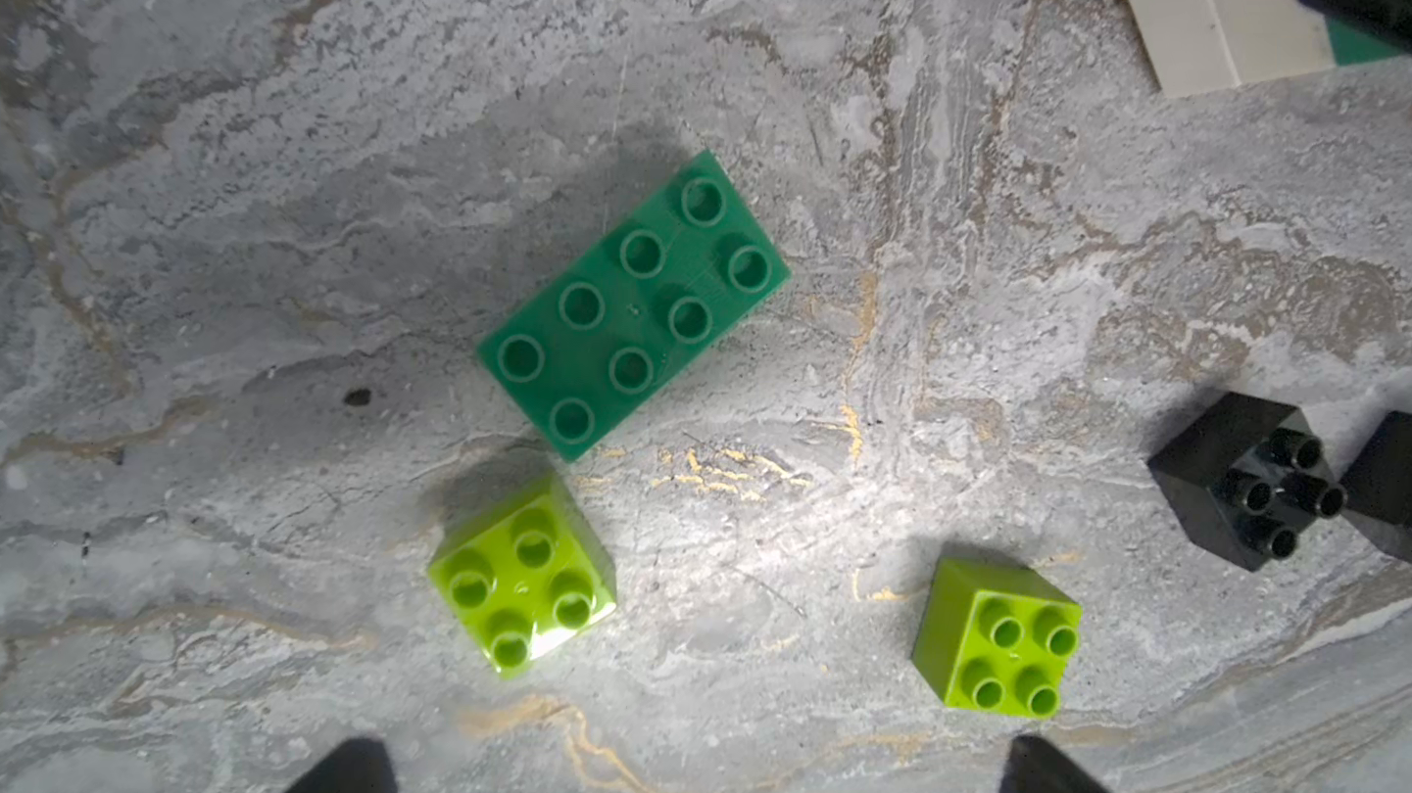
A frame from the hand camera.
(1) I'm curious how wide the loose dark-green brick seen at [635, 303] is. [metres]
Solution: approximately 0.030 metres
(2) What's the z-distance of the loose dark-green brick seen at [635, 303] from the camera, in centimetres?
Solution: approximately 13.6 centimetres
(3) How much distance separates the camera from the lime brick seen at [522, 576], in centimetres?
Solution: approximately 14.5 centimetres
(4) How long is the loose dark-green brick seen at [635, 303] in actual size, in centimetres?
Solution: approximately 6.0 centimetres
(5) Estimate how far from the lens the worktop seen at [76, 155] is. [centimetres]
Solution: approximately 13.3 centimetres
